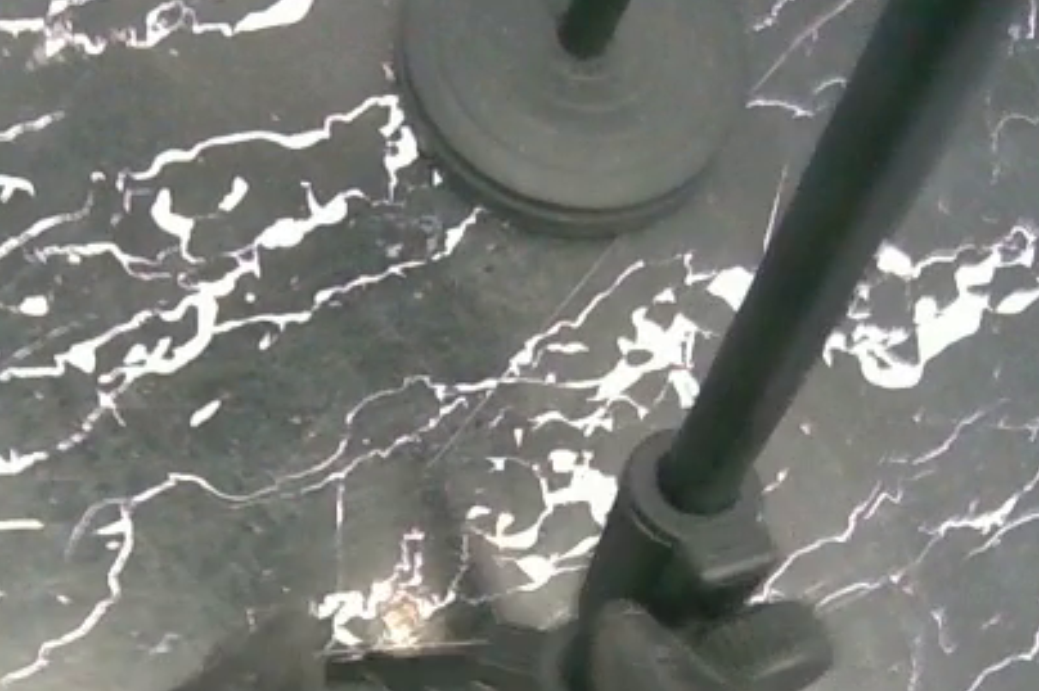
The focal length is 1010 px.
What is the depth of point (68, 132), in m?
0.31
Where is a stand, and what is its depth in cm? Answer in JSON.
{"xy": [572, 101], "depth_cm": 30.8}
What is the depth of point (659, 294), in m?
0.32
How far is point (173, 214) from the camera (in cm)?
30.7
